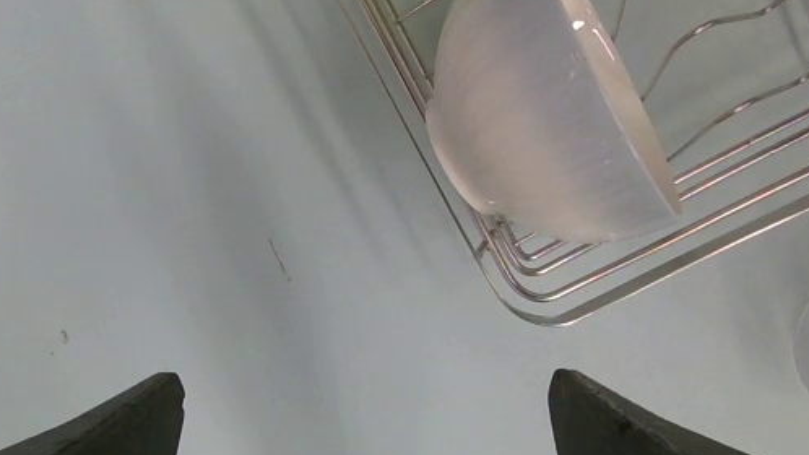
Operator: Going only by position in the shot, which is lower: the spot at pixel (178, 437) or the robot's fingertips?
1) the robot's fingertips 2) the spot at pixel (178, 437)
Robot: 2
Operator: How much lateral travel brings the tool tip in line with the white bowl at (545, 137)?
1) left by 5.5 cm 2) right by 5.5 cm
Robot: 2
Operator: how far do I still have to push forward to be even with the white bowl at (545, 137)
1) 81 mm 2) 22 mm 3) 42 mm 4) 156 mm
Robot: 1
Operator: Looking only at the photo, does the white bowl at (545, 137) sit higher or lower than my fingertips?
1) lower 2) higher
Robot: 2
